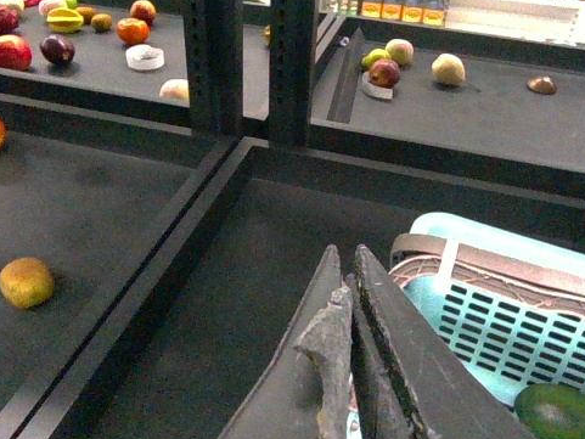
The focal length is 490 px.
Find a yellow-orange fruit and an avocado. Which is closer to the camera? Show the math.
Yellow-orange fruit: pixel (24, 282), depth ~ 60.5 cm
Avocado: pixel (562, 412), depth ~ 48.4 cm
Depths: 48.4 < 60.5
Answer: avocado
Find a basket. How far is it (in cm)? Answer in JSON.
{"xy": [550, 347], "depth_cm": 50.5}
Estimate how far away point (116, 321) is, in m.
0.546
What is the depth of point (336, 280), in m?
0.089
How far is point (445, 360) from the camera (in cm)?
6.7
